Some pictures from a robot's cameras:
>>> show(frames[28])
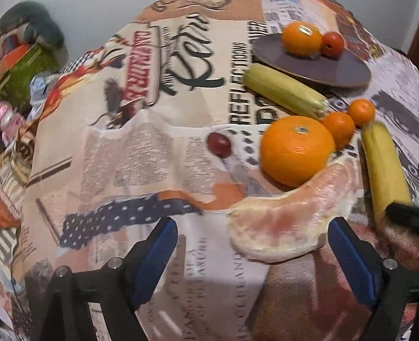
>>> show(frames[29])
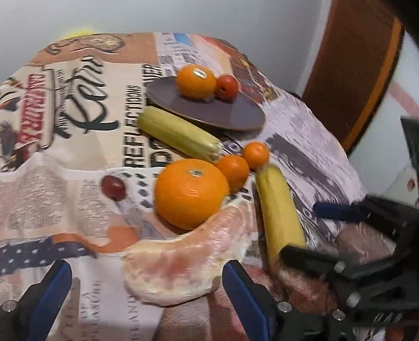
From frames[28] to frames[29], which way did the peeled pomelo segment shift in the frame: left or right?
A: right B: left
B
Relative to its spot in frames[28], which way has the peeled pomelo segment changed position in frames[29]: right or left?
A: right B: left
B
